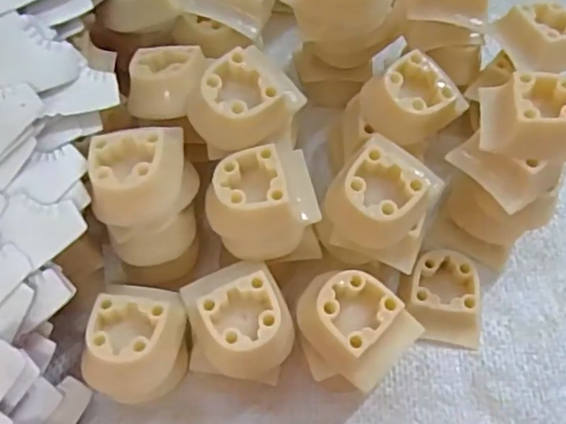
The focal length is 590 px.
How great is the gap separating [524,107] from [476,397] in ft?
0.418

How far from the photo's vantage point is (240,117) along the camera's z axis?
24.3cm

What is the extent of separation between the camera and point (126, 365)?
0.224 meters

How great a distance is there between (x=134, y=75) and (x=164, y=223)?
6.9 cm

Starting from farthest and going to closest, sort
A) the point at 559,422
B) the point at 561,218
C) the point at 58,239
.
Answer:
the point at 561,218 > the point at 559,422 > the point at 58,239

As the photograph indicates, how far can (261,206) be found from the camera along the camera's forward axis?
237 millimetres

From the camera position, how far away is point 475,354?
0.272m

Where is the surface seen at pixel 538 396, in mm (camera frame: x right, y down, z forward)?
(113, 82, 264)

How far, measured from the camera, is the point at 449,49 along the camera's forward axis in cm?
29.8

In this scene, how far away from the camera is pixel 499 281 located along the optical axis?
11.43 inches

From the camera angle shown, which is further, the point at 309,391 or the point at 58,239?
the point at 309,391

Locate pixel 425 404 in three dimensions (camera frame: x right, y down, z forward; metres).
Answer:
(0.063, 0.085, 0.263)

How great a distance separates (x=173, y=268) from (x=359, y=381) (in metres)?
0.105

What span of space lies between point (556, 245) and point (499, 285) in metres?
0.038

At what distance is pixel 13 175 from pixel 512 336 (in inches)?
9.06

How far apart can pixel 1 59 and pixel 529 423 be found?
0.267 metres

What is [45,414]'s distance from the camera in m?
0.245

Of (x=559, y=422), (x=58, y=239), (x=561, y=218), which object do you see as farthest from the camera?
(x=561, y=218)

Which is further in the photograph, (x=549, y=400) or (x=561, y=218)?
(x=561, y=218)

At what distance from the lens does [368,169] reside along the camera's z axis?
0.252m

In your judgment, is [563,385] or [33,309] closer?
[33,309]

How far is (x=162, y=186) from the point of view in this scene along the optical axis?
0.774 feet

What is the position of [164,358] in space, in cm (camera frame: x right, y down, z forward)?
(-4.7, 5.8, 23.4)
